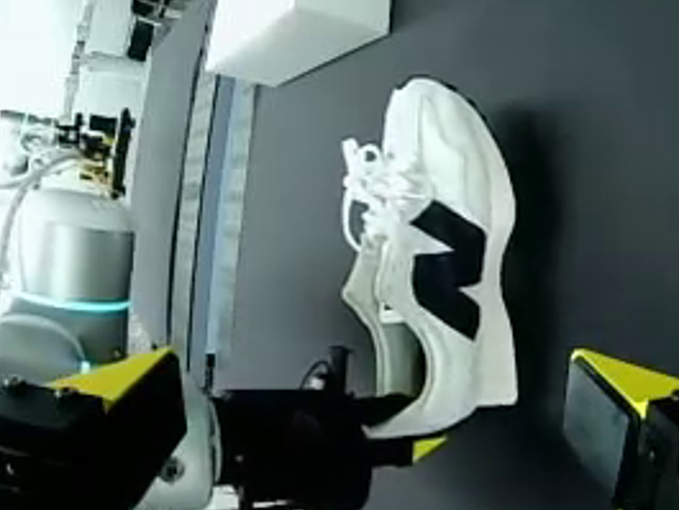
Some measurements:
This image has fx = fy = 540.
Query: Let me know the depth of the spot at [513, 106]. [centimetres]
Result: About 47.0 centimetres.
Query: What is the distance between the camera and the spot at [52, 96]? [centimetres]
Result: About 389.9 centimetres.
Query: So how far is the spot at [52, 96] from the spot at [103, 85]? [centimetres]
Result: About 55.6 centimetres.
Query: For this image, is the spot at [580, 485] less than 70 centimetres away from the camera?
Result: Yes.
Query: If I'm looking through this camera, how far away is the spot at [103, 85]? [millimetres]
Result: About 3797 millimetres.
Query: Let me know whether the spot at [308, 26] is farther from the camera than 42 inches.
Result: No.
